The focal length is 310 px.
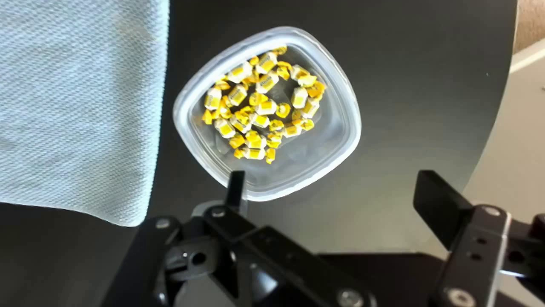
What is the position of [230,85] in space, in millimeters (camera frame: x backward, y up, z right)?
(-344, 75, -48)

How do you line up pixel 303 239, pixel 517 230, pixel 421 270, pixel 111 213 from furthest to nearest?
pixel 303 239, pixel 111 213, pixel 517 230, pixel 421 270

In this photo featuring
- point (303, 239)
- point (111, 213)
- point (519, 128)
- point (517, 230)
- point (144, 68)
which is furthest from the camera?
point (519, 128)

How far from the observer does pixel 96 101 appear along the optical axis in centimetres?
33.7

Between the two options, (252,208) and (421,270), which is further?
(252,208)

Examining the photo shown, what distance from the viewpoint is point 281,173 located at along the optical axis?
1.262 feet

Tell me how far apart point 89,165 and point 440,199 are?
1.238ft

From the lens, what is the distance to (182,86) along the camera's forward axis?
34.2cm

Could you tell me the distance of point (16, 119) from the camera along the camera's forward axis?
33.7cm

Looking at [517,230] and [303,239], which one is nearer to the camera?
[517,230]

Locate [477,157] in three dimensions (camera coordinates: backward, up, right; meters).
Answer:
(-0.445, -0.004, 0.290)

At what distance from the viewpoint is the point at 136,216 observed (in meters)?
0.411

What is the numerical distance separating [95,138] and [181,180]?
0.110m

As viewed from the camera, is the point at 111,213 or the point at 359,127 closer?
the point at 359,127

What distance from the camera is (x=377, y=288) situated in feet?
0.270

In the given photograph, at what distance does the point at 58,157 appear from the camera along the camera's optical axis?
0.365m

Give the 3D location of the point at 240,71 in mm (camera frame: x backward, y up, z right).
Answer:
(-326, 87, -36)

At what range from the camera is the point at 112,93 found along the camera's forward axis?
1.093ft

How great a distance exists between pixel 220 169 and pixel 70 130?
172 mm

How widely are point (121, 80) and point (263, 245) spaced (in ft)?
0.988

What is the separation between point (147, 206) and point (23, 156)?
0.480 ft

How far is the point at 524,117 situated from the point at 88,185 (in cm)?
136.8

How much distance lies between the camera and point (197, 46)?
1.058 ft
